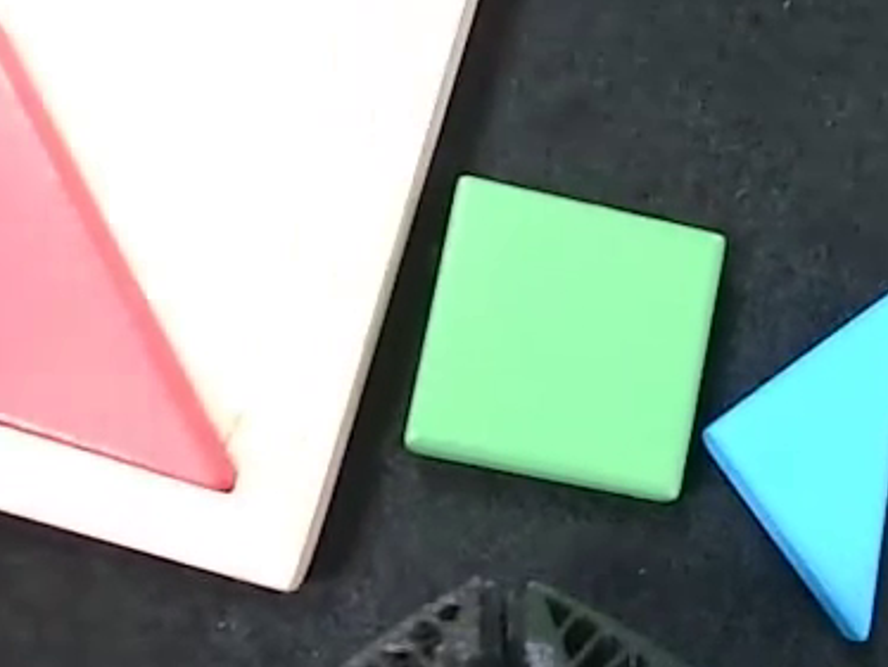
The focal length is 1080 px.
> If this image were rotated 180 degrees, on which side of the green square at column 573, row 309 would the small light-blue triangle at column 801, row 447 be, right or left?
Left.
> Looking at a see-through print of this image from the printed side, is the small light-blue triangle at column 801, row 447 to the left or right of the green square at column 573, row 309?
Right.
